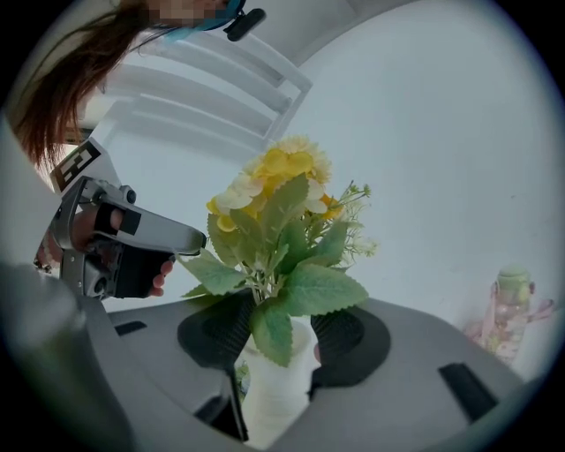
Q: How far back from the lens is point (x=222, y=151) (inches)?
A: 28.3in from the camera.
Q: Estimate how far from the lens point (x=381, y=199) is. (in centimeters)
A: The camera is 33.6cm from point (x=381, y=199).
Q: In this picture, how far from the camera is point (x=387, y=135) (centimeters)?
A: It's about 31.8cm away.
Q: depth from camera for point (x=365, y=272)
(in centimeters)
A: That's 34.5cm.
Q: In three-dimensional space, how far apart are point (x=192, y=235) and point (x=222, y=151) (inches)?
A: Approximately 31.9in.
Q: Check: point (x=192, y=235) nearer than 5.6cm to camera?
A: No.
